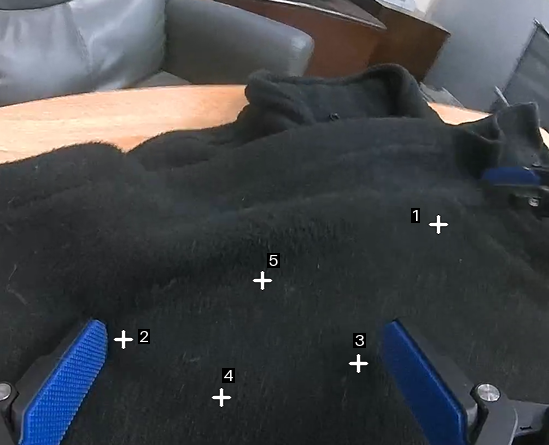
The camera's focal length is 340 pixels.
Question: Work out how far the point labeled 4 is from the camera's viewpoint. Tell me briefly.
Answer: About 10.6 centimetres from the camera.

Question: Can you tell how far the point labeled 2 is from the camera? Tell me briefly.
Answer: 11.4 centimetres from the camera.

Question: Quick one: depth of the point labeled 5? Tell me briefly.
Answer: Maybe 13.4 centimetres.

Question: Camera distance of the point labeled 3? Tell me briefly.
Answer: 12.3 centimetres.

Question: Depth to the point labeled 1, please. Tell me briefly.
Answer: Maybe 17.2 centimetres.

